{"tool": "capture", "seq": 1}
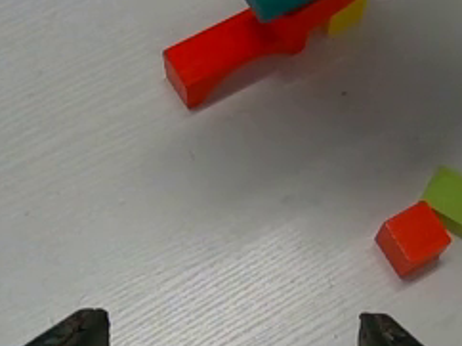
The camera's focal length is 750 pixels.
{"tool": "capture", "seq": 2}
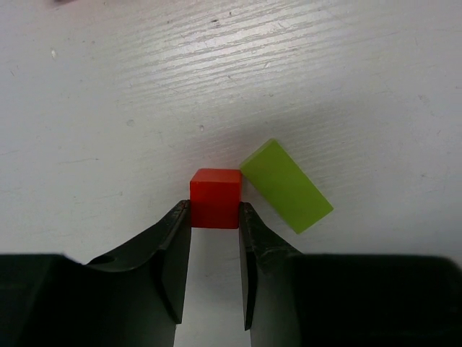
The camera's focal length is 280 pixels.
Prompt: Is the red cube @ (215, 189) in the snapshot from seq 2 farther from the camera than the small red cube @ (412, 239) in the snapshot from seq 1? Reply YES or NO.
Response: NO

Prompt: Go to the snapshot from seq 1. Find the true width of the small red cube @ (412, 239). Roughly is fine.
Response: 33 millimetres

